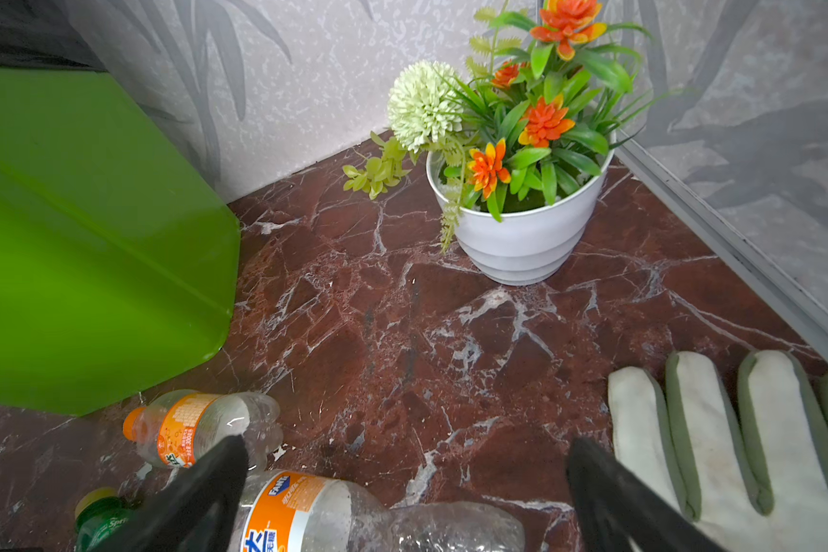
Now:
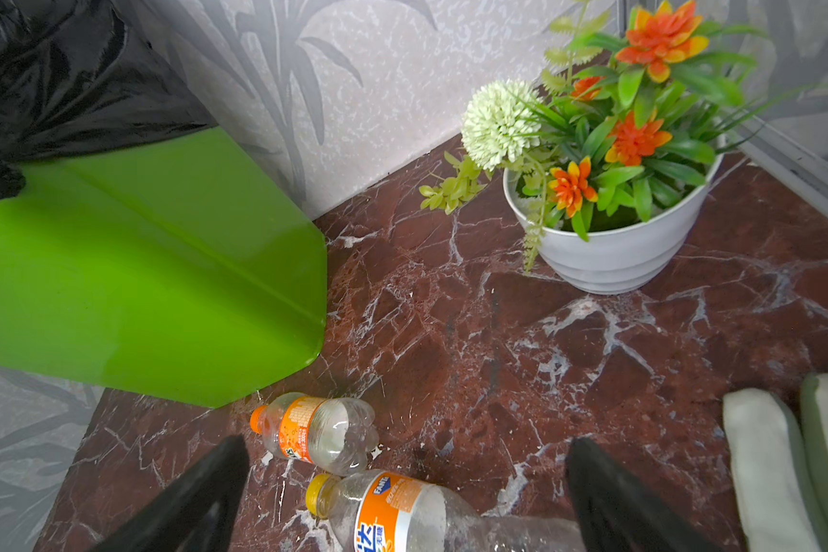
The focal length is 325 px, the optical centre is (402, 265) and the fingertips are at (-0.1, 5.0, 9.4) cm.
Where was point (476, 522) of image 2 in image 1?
[383, 517]
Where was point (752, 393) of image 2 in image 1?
[631, 370]
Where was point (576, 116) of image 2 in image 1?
[495, 101]
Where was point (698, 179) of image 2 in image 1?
[595, 170]
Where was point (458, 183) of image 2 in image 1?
[383, 164]
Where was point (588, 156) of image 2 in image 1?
[504, 138]
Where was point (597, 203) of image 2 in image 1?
[510, 185]
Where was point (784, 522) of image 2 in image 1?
[652, 482]
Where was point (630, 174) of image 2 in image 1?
[539, 155]
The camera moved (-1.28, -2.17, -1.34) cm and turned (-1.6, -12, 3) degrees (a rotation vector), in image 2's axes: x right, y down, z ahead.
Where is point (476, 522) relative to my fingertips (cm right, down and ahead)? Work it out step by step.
In image 1: (383, 517)
Lens distortion: small, but non-square pixels can throw off triangulation
Estimated depth ~ 22.5 cm
Right of the camera ~ 5.2 cm
Down from the camera ~ 16.7 cm
Offset = (right, down, depth) - fingertips = (5.2, 16.7, 22.5) - (-0.1, 5.0, 9.4) = (5.3, 11.7, 13.1) cm
Between the fingers? no
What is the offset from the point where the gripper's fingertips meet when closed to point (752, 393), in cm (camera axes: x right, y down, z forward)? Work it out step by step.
In image 1: (631, 370)
Lens distortion: small
Corrected for the turn = (631, 370) rotated by (1.6, 12, -3) degrees = (756, 364)
Disparity in y = 364 - 393 = -29 px
Pixels from centre = 364 - 265 = 99 px
Depth = (focal length * move down - pixels from centre * move ahead) / disparity = (325 * (-2.17) - 99 * (-1.34)) / (-29) = (-705.25 - (-132.66)) / (-29) = -572.59 / (-29) = 19.7 cm
Right of the camera ~ 21.4 cm
Down from the camera ~ 7.2 cm
Offset = (right, down, depth) - fingertips = (21.4, 7.2, 19.7) - (-0.1, 5.0, 9.4) = (21.5, 2.2, 10.3) cm
Between the fingers? no
